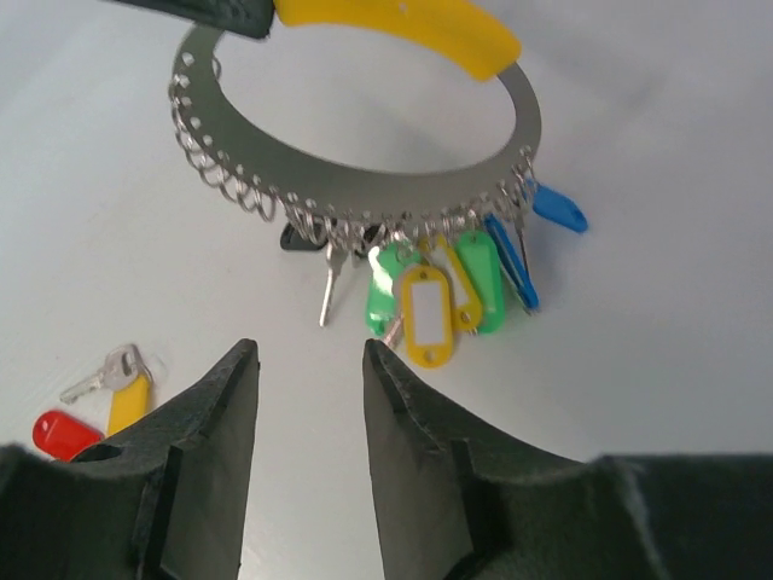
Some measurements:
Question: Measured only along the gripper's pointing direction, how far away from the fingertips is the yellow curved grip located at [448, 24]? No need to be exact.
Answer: about 8 centimetres

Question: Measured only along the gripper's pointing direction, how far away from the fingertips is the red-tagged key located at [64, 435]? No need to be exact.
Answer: about 4 centimetres

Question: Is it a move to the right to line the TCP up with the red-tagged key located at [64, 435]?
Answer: no

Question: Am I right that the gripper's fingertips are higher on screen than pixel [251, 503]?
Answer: yes

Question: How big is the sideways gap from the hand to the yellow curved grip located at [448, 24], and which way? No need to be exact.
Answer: right: 4 centimetres

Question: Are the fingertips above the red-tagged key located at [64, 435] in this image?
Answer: yes

